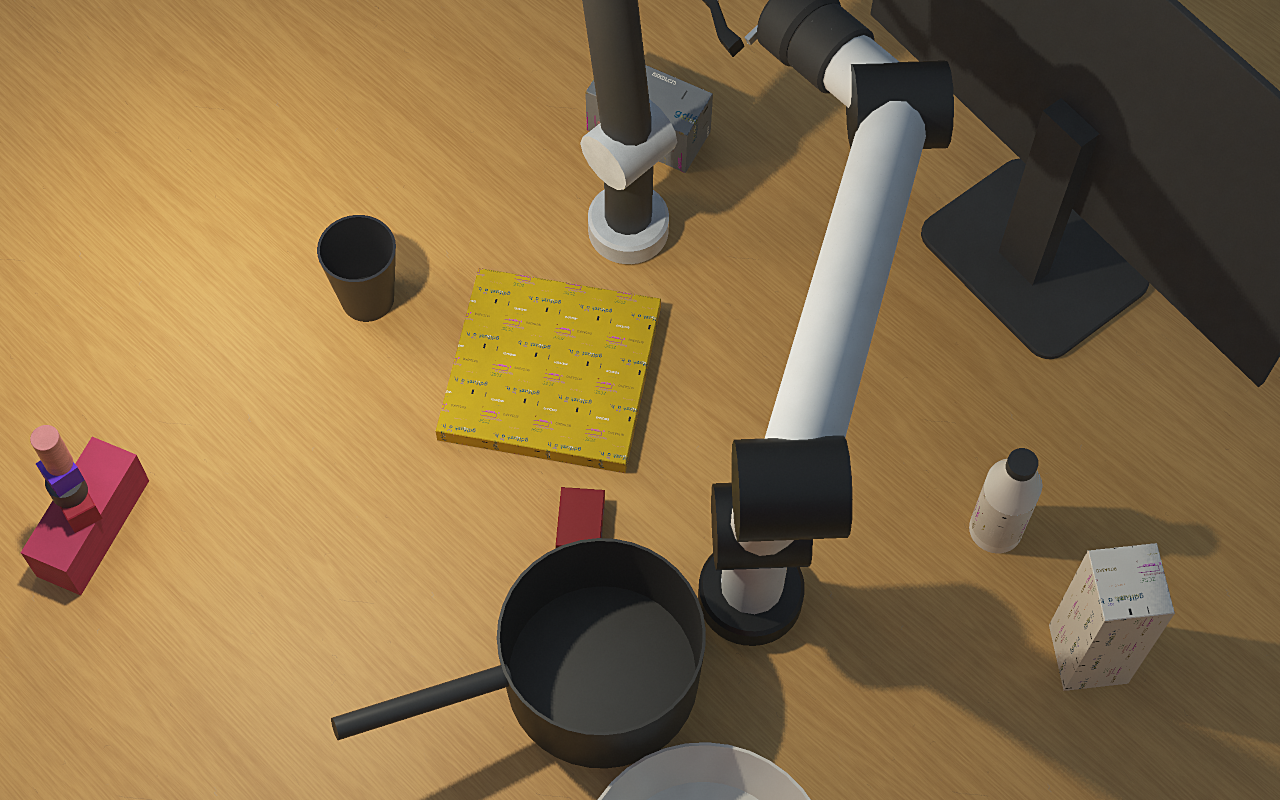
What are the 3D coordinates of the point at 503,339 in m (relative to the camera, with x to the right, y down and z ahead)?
(-0.147, -0.065, 2.198)

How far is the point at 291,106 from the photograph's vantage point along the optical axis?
2.364 m

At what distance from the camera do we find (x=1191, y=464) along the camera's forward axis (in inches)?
85.16

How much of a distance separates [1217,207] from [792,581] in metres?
0.552

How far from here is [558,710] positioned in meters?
2.029

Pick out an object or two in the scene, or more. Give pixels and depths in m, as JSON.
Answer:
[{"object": "block", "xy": [88, 546], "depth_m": 2.058}, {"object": "box", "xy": [550, 370], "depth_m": 2.182}]

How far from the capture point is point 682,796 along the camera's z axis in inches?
78.36

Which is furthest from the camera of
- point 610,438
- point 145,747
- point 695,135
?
point 695,135

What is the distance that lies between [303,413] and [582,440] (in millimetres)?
303

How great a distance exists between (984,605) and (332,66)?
98.1cm

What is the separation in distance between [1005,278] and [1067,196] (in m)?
0.177

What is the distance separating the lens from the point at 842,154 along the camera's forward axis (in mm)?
2339

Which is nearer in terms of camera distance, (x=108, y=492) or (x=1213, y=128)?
(x=1213, y=128)

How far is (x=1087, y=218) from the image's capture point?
2.129 m

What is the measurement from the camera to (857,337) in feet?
5.580

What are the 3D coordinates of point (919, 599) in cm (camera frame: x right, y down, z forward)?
(28.7, 20.5, 209.1)

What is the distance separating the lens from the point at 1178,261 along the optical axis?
2.035m

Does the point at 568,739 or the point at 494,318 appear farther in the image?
the point at 494,318
